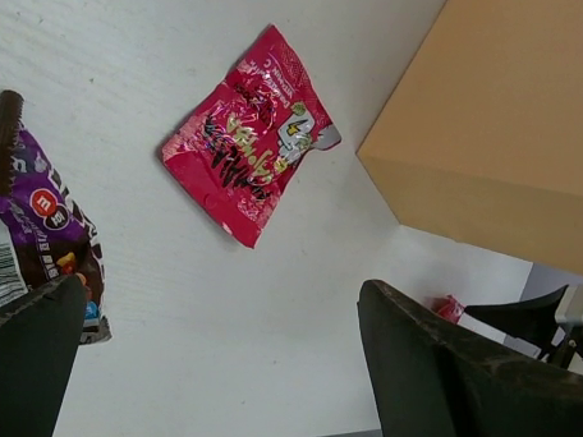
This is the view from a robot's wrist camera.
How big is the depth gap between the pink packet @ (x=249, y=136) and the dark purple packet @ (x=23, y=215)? In this image, the pink packet @ (x=249, y=136) is behind the dark purple packet @ (x=23, y=215) by roughly 10.5 cm.
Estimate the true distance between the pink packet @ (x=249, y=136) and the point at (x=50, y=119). Taking depth into account, the pink packet @ (x=249, y=136) and the point at (x=50, y=119) are 11.2 cm apart.
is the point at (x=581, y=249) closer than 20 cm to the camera No.
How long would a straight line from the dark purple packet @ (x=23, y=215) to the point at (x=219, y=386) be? From the dark purple packet @ (x=23, y=215) to the point at (x=219, y=386) it is 20.2 cm.
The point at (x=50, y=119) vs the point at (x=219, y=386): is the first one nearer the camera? Yes.
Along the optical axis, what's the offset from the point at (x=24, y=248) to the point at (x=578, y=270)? Relative to the camera, the point at (x=578, y=270) is deeper than the point at (x=24, y=248) by 16.9 cm.
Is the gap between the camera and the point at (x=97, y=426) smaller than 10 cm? No.
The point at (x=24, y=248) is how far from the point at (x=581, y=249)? Measured in 3D, the distance from the point at (x=581, y=249) to the point at (x=24, y=248) is 32.8 cm.
